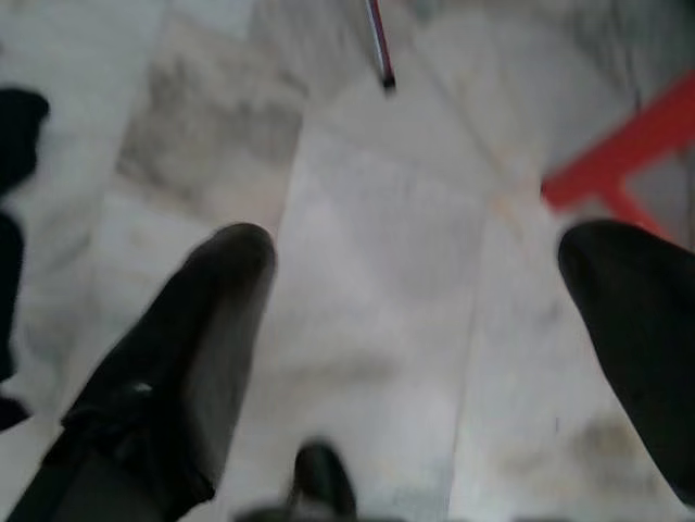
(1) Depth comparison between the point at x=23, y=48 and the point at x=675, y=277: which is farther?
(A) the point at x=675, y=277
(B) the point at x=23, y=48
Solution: (B) the point at x=23, y=48
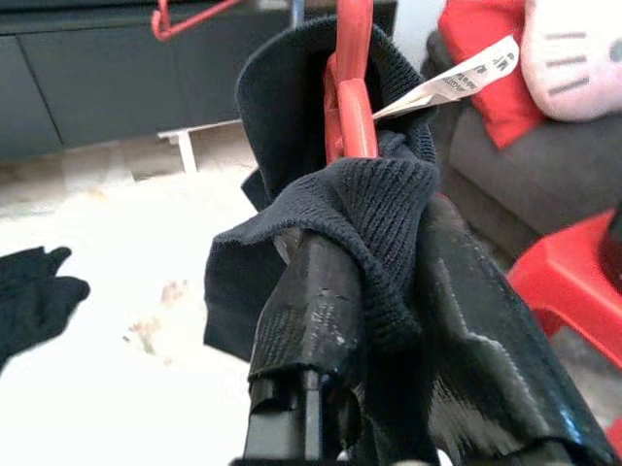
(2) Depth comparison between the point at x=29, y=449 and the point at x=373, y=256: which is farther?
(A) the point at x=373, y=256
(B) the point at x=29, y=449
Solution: (B) the point at x=29, y=449
